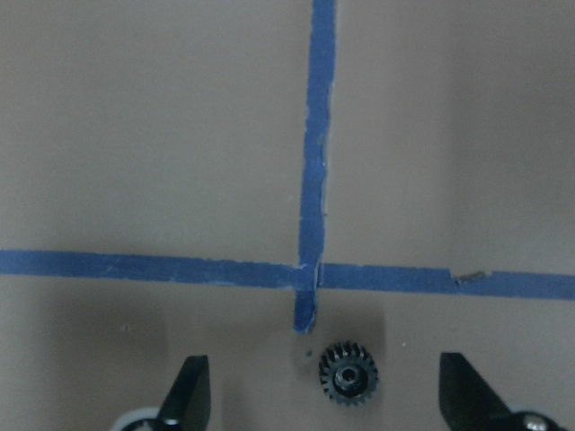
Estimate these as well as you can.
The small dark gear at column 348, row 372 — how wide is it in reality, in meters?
0.022 m
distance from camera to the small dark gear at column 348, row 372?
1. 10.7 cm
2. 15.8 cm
2
